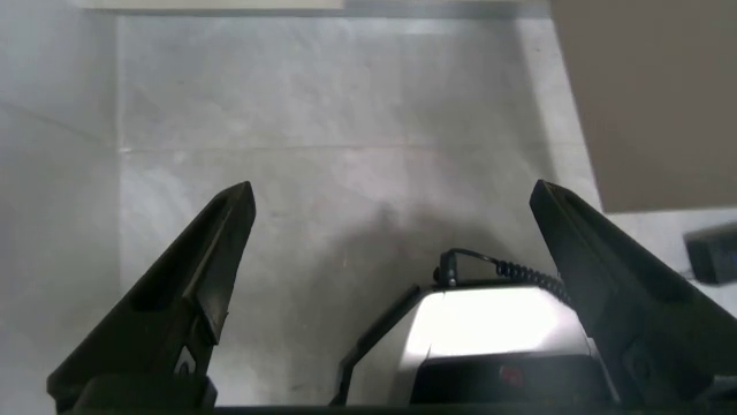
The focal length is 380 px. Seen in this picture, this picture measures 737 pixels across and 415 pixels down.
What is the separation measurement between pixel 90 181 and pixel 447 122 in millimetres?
670

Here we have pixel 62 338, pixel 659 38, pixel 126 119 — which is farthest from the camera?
pixel 126 119

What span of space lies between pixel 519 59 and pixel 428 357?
25.56 inches

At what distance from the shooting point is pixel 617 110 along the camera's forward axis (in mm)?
571

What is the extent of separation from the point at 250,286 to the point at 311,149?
0.30 metres

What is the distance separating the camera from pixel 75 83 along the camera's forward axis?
612 mm

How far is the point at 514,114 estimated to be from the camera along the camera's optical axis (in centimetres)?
79.2

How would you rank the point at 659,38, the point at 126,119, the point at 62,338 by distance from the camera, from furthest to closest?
the point at 126,119 → the point at 62,338 → the point at 659,38

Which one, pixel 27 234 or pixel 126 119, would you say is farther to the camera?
pixel 126 119

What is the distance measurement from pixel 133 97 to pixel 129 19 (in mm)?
157

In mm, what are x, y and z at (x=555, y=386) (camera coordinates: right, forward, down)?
(261, 506, 239)

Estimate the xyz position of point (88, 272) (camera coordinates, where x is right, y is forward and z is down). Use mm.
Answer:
(-465, 628, 103)

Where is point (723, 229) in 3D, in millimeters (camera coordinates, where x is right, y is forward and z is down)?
(775, 796, 40)

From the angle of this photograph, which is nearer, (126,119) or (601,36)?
(601,36)

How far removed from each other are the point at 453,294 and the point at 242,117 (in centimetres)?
53.1

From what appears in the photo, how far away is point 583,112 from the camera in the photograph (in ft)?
2.12

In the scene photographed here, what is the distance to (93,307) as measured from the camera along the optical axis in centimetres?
64.0

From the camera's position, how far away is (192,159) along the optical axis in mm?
738

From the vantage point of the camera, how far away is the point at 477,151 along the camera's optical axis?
78.2 centimetres

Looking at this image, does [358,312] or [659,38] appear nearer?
[659,38]

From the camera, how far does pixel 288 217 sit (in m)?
0.75

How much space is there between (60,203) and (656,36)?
0.88 m

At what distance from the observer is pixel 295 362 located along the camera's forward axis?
0.73 m
